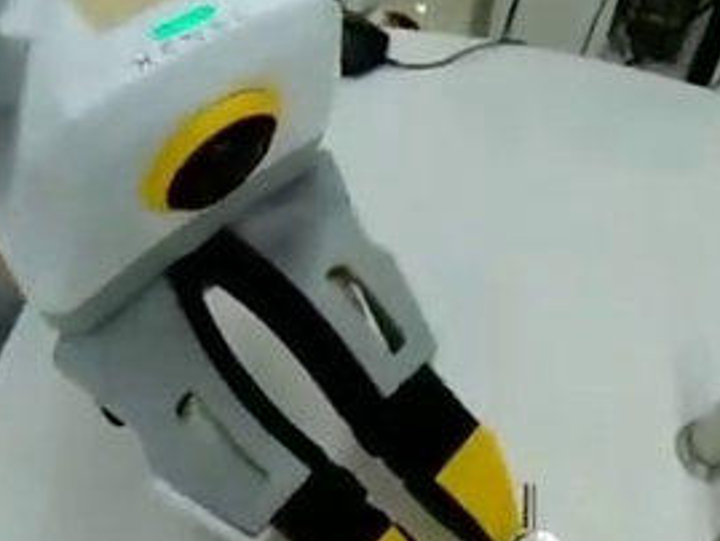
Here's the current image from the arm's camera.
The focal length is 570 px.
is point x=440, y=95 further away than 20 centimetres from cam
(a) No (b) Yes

b

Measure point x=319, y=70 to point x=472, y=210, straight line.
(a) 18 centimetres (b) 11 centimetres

a

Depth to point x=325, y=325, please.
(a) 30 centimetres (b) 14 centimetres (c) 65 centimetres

b

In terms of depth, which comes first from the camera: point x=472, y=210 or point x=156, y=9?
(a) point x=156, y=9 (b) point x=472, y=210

a

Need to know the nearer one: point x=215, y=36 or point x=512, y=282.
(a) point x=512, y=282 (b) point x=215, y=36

b

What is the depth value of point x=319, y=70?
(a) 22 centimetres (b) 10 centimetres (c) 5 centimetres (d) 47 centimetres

b

